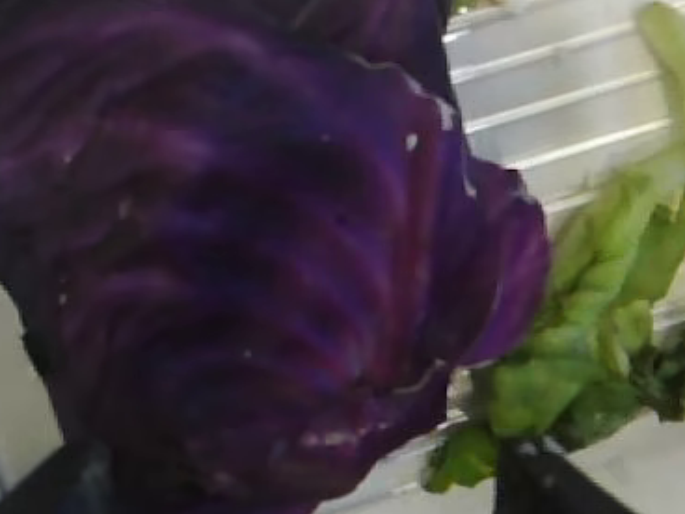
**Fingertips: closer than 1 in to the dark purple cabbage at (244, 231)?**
nope

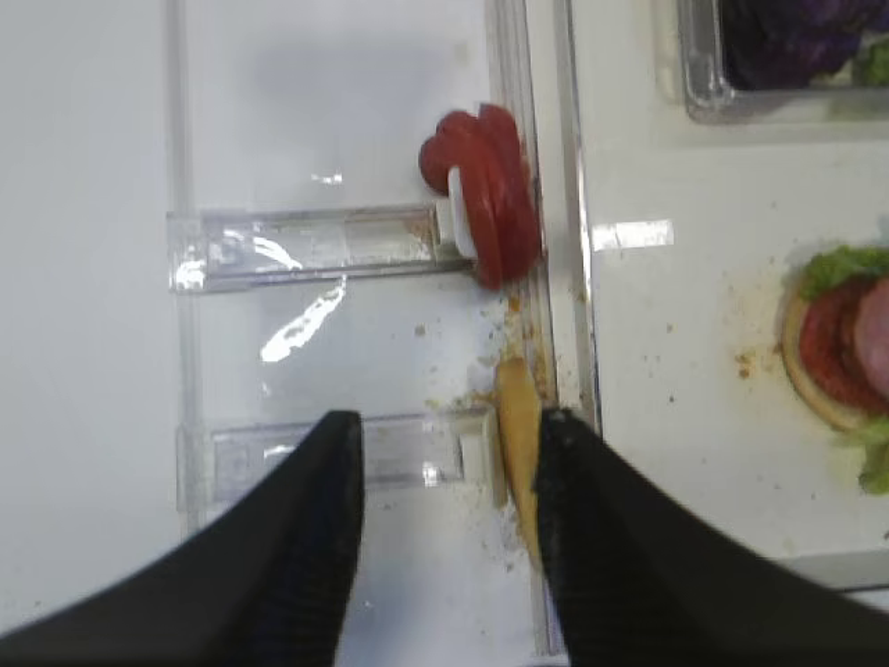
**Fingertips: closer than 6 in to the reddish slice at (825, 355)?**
nope

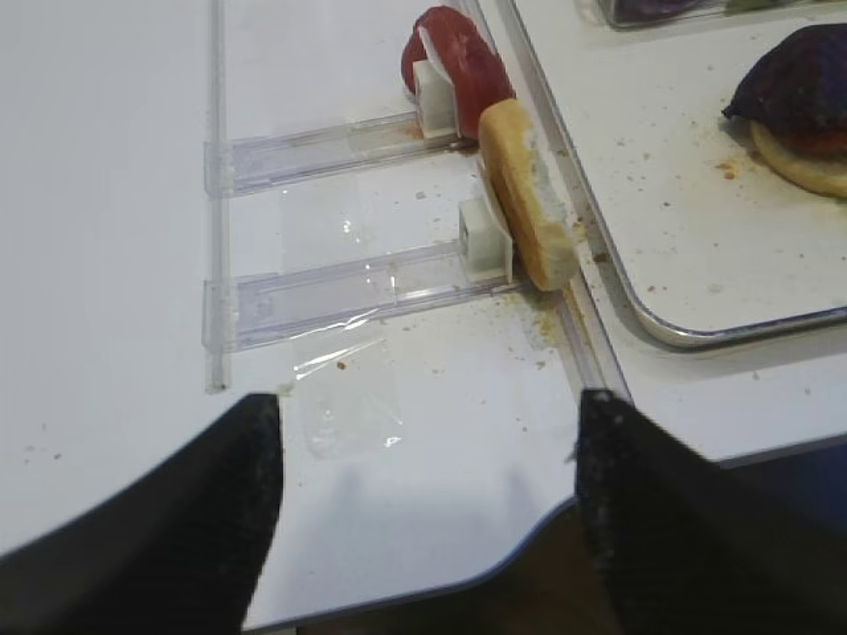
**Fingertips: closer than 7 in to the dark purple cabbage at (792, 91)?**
nope

